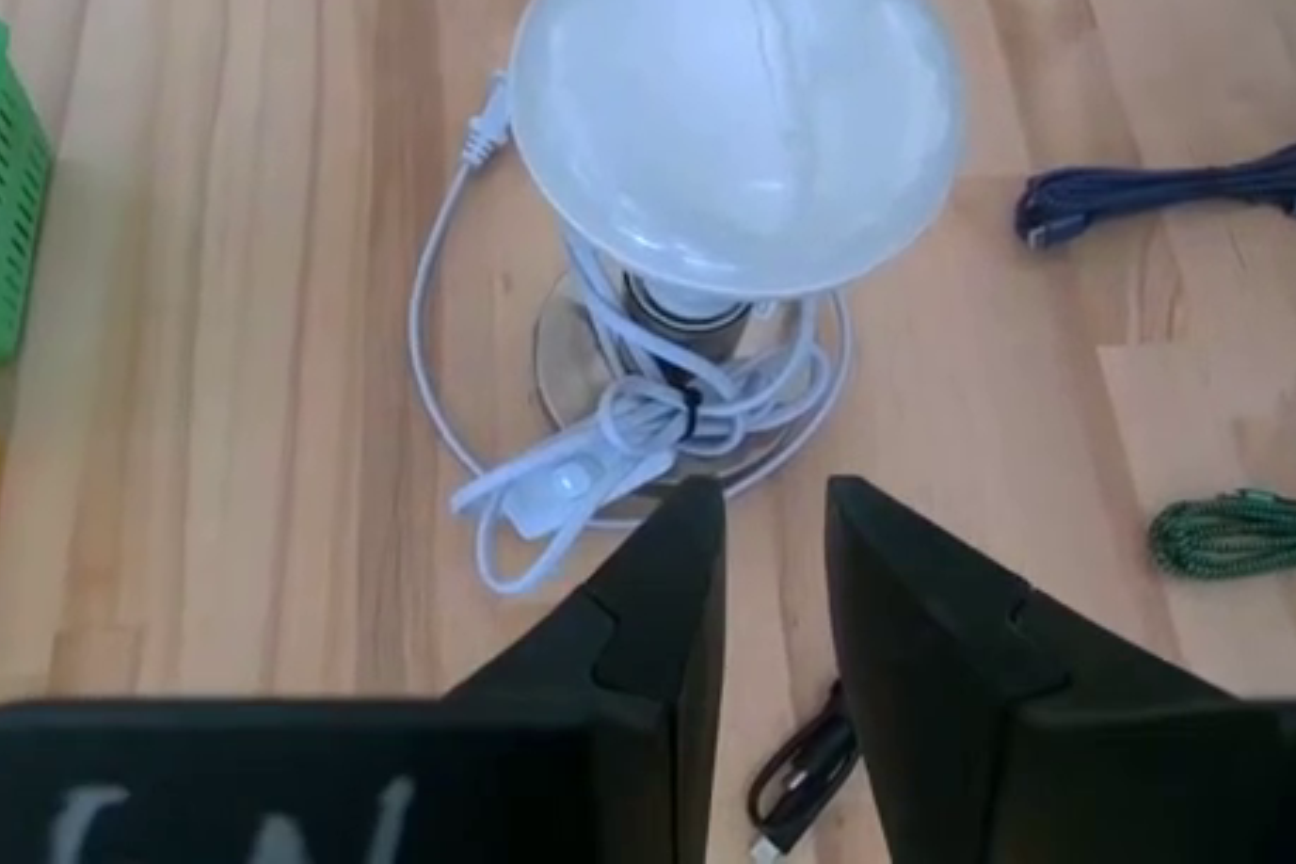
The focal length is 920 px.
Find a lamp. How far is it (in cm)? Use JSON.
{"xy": [724, 100], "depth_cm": 17.6}
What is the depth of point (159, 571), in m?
0.292
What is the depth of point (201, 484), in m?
0.304
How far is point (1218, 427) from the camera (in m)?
0.348
